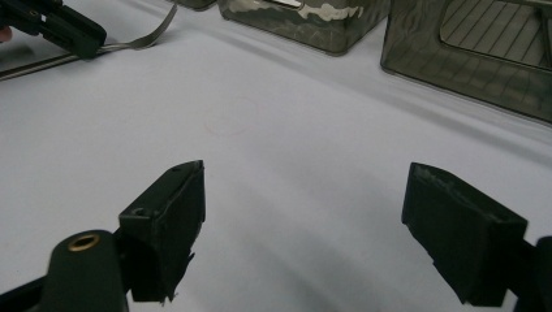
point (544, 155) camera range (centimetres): 14.8
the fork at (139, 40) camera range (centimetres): 28.3
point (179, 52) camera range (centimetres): 26.3
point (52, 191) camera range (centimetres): 17.8
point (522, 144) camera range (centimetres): 15.4
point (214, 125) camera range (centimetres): 19.6
